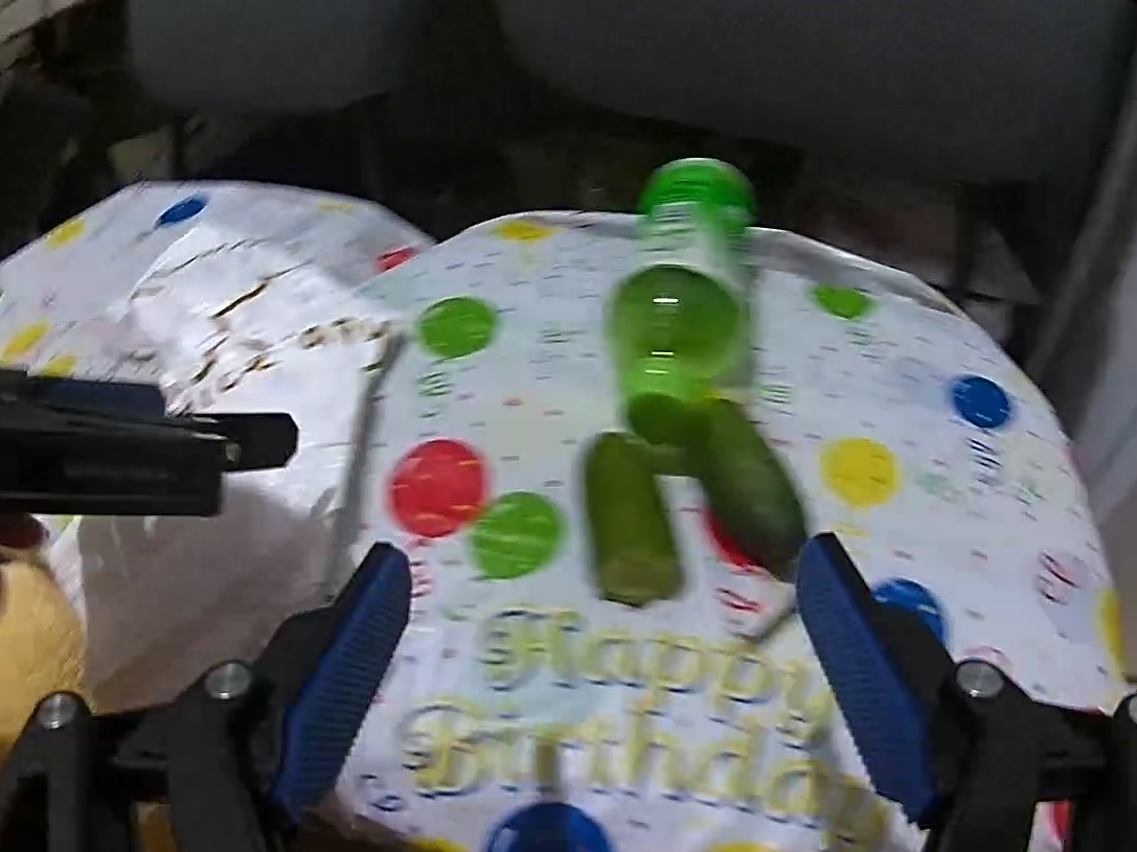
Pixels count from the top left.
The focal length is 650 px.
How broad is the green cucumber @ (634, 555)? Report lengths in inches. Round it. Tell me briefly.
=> Somewhere near 1 inch.
